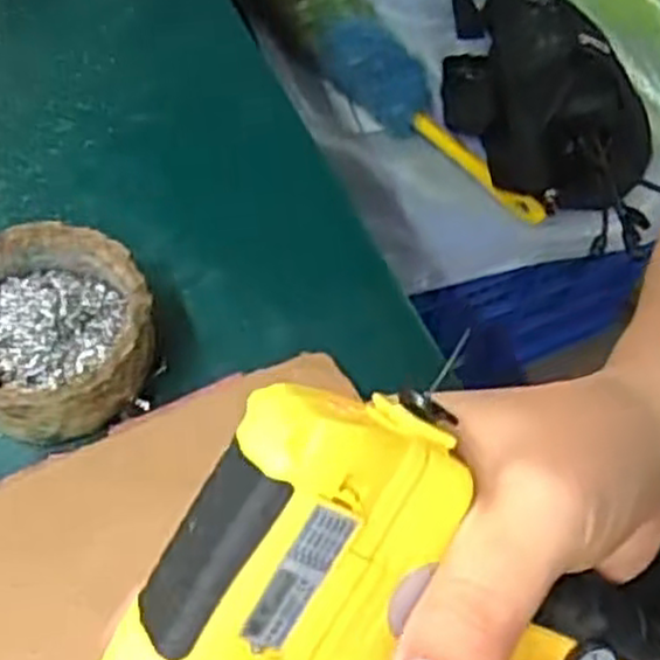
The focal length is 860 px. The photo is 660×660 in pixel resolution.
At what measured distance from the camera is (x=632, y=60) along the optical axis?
95.9 centimetres

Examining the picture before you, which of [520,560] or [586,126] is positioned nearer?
[520,560]

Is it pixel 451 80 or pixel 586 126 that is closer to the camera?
pixel 586 126

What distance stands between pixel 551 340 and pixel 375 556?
104.6 centimetres

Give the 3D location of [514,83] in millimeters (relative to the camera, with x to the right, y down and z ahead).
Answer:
(191, -257, 903)

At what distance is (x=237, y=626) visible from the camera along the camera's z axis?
0.181 m

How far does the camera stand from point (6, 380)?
0.348m

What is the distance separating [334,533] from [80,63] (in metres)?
0.359

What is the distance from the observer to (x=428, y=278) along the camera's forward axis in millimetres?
833

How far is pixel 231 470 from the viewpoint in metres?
0.188

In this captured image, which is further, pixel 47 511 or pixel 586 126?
pixel 586 126

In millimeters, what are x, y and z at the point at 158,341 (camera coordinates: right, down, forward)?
(-73, 5, 365)

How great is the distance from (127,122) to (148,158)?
0.082 ft

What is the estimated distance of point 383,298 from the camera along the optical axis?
1.339ft

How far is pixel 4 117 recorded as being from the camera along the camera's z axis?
1.437 feet

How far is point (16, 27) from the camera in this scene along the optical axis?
47.5 centimetres

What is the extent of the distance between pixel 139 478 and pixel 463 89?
0.735 metres

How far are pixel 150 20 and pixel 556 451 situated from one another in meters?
0.378

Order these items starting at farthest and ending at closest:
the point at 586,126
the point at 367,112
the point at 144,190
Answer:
1. the point at 367,112
2. the point at 586,126
3. the point at 144,190

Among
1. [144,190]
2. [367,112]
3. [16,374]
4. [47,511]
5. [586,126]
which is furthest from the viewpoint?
[367,112]

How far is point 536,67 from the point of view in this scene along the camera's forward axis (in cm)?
87.7

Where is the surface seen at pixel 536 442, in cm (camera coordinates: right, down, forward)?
(4.8, 2.6, 21.3)

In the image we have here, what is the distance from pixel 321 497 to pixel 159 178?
0.283 meters
